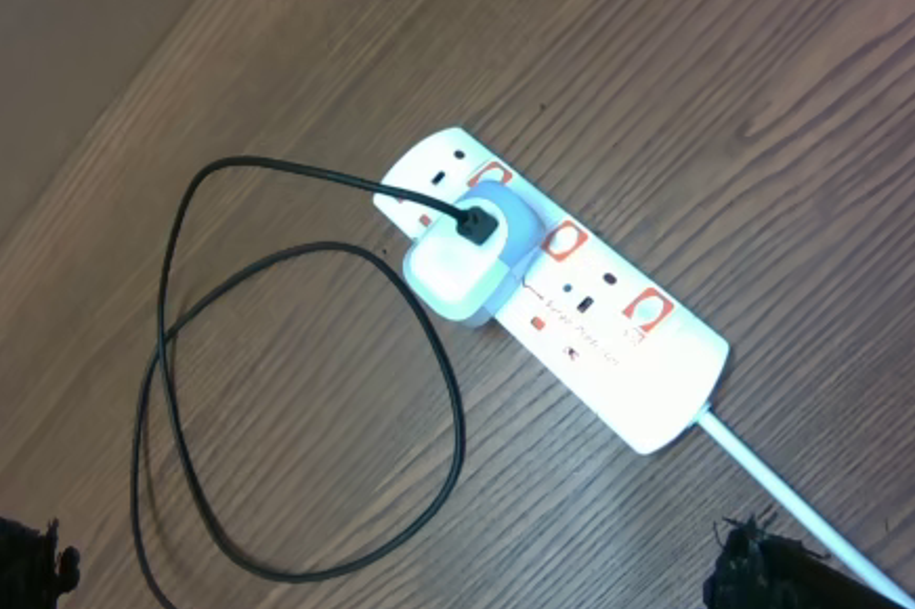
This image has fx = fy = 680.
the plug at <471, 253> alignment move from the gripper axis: 4 cm right and 4 cm down
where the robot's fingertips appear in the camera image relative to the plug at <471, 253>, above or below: below
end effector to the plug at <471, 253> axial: 24 cm
